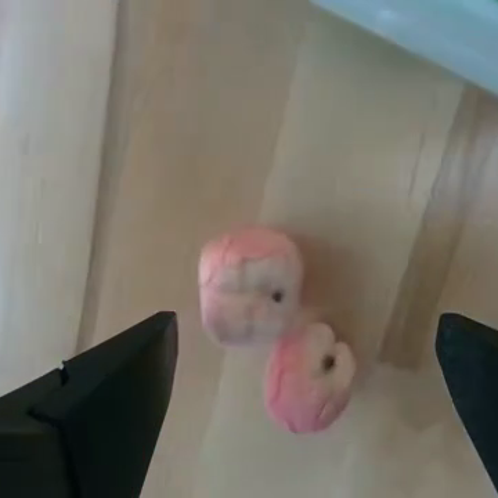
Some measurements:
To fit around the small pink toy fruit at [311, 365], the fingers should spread 0.025 m.
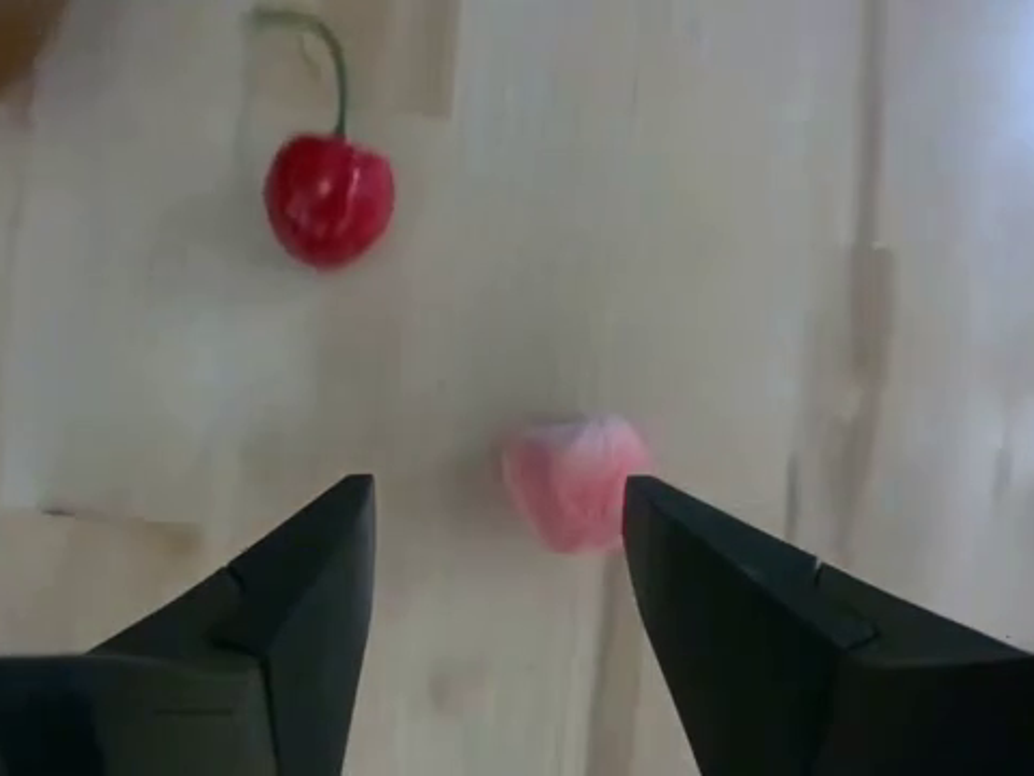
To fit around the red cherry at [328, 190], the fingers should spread 0.024 m.
